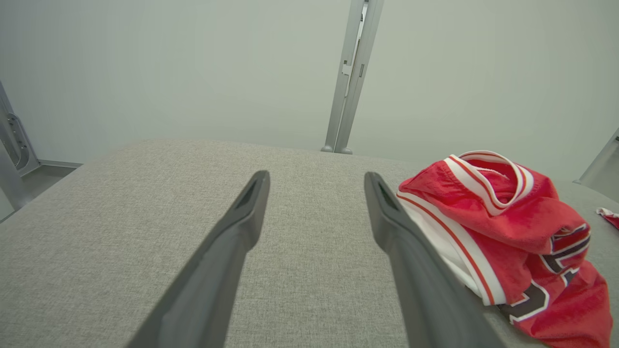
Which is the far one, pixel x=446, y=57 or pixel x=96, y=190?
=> pixel x=446, y=57
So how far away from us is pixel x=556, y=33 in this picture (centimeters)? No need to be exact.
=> 62
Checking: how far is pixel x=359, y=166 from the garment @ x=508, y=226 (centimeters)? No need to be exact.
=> 24
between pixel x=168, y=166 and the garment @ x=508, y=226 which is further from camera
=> pixel x=168, y=166
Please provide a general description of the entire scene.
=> A surface covered in grey, textured fabric stands before pale panels joined by a metal frame. A crumpled red garment with white stripes and dark markings lies towards the right, and a small part of another red item appears at the right edge. Two dark gripper fingers extend into view from the bottom.
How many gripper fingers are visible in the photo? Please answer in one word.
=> Two
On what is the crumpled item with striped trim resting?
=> It is resting on a grey, textured surface.
